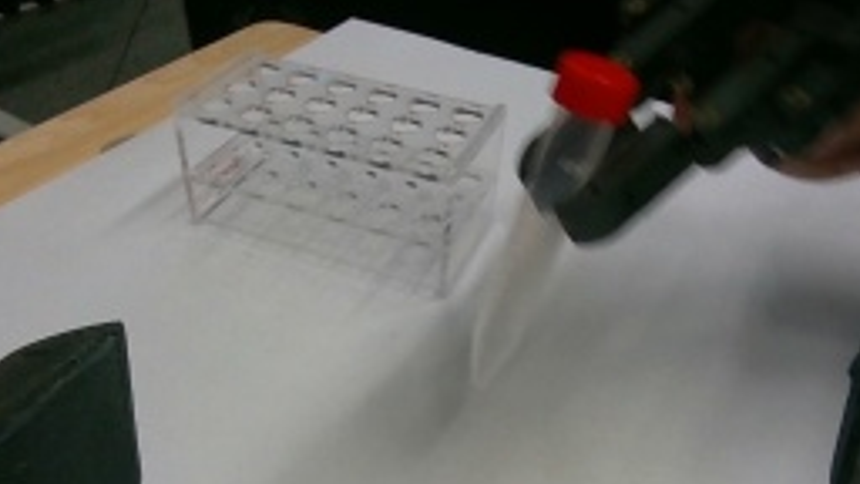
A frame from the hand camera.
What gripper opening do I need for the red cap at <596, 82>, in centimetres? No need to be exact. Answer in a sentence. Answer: The real width of the red cap at <596, 82> is roughly 2 cm.
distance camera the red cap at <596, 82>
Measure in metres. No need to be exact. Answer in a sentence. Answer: The red cap at <596, 82> is at a depth of 0.19 m.
